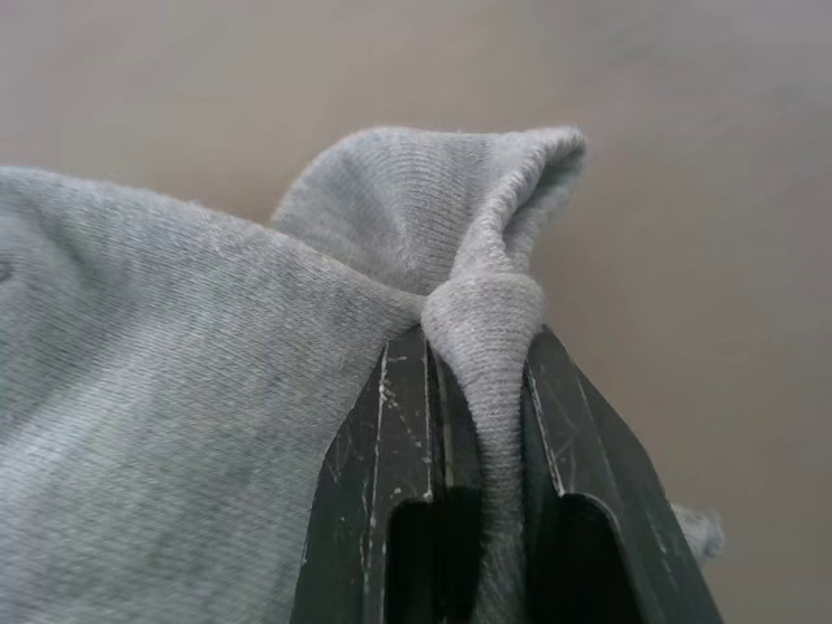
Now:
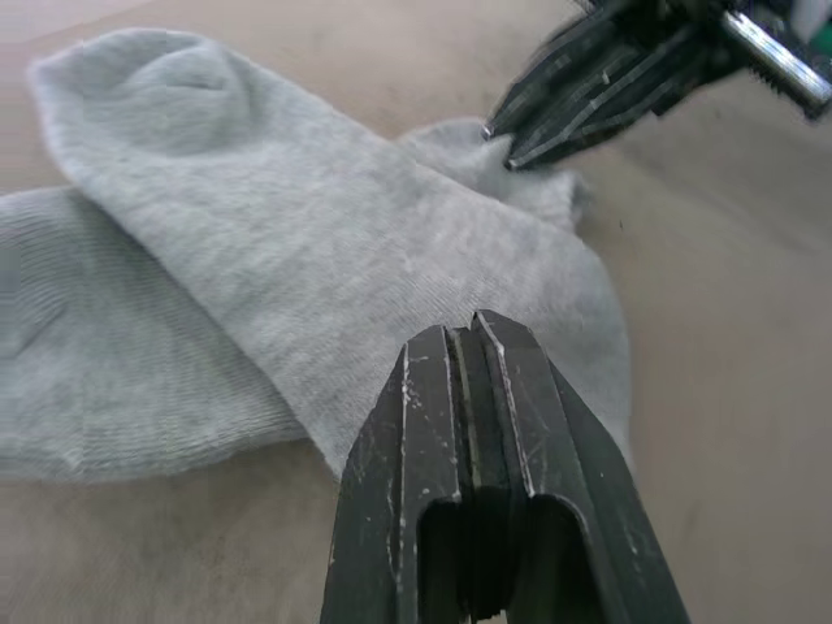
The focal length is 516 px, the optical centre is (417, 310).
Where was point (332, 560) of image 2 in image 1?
on the gripper
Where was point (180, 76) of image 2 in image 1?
out of view
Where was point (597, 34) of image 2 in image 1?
out of view
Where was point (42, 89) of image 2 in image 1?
out of view
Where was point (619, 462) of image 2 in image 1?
on the gripper
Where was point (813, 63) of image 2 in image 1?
out of view
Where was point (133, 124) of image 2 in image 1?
out of view
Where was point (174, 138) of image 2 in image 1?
out of view
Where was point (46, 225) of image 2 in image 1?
out of view
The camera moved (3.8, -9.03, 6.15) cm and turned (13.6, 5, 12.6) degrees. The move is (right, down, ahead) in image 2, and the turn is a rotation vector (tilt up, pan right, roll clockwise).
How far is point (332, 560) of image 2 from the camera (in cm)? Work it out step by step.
Match in image 1: it moves with the camera, so can't triangulate
Estimated depth ≈ 5.5 cm
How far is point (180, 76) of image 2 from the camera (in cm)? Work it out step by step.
Match in image 1: out of view, so can't triangulate
Estimated depth ≈ 15.1 cm
